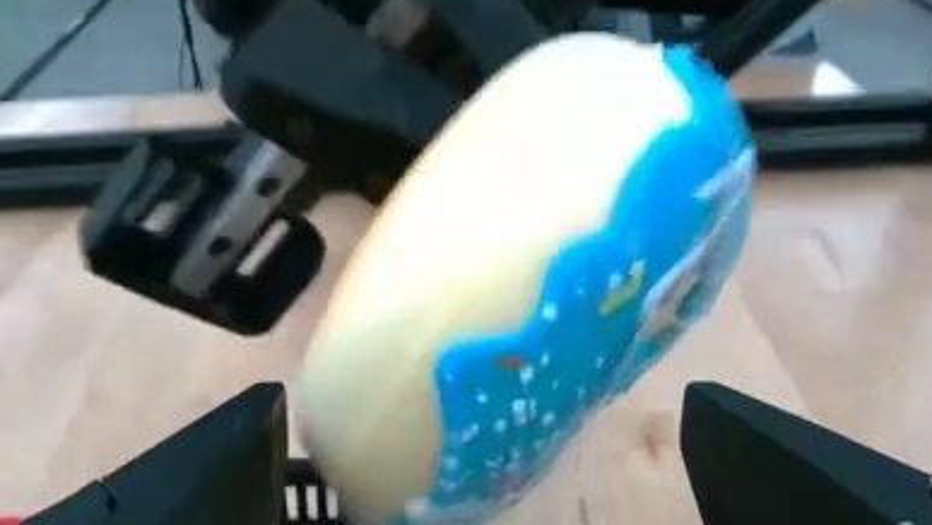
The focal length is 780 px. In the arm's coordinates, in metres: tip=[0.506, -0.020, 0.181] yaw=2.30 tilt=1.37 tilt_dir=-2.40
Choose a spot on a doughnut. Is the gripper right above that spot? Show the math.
Doughnut: pixel (538, 290)
Where the gripper would land: (483, 408)
Gap right in the picture ≈ 0.004 m
Gap up in the picture ≈ -0.018 m (measured parallel to the ground, though from here the point appears above the landing spot)
Picture right, in the arm's axes = (cos(yaw), sin(yaw)) = (cos(2.30), sin(2.30)) = (-0.666, 0.746)
Picture up, in the arm's axes = (-sin(yaw), cos(yaw)) = (-0.746, -0.666)
Move = gap right * picture right + gap up * picture up = 0.004 * (-0.666, 0.746) + (-0.018) * (-0.746, -0.666) = (0.011, 0.015) m
Target = tip + move = (0.506, -0.020) + (0.011, 0.015) = (0.517, -0.005) m
Length of the move = sqrt(0.011^2 + 0.015^2) = 0.019 m
Lined up (within 0.02 m)? 0.019 < 0.02, so yes
